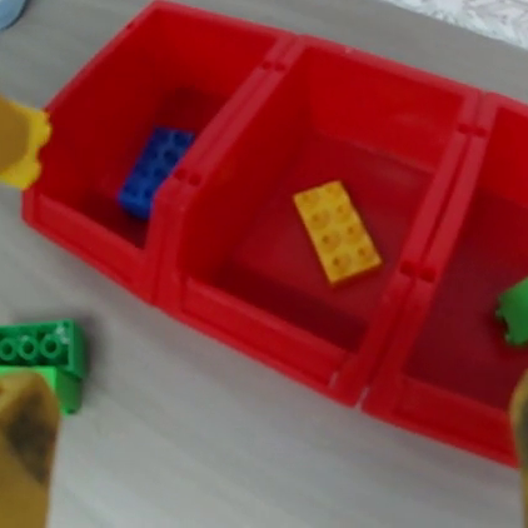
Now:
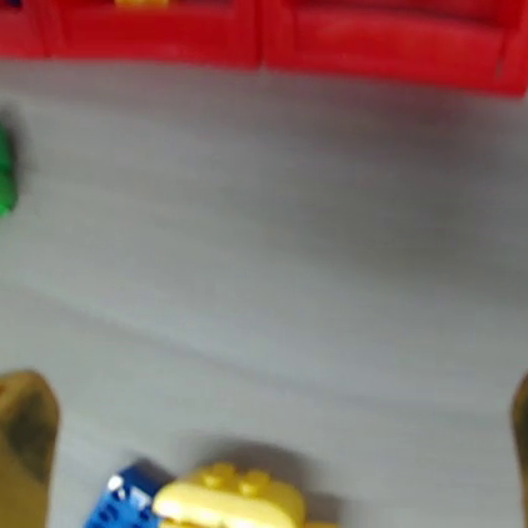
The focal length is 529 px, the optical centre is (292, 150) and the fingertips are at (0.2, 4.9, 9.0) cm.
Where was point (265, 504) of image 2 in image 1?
out of view
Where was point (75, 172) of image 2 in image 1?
[147, 414]
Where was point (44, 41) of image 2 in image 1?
[155, 292]
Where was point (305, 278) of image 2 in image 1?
out of view
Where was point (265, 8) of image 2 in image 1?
[384, 367]
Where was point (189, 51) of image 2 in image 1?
[296, 369]
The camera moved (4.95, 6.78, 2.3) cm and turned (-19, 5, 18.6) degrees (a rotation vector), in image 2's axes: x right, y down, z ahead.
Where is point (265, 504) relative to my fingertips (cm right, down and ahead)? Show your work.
Match in image 1: out of view, so can't triangulate
Estimated depth: about 17.5 cm
Right of the camera: about -1.1 cm
Down from the camera: about 14.3 cm
From the fingertips = (right, down, depth) - fingertips = (-1.1, 14.3, 17.5) - (0.2, 4.9, 9.0) = (-1.3, 9.4, 8.5) cm
Would the fingertips close on that exact spot? no
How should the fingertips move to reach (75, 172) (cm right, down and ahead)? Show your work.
Match in image 1: (147, 414)
Lens distortion: too large to triangulate
Estimated depth: about 26.7 cm
Right of the camera: about -11.7 cm
Down from the camera: about 1.1 cm
From the fingertips = (right, down, depth) - fingertips = (-11.7, 1.1, 26.7) - (0.2, 4.9, 9.0) = (-11.9, -3.8, 17.7) cm
Would the fingertips close on that exact spot? no
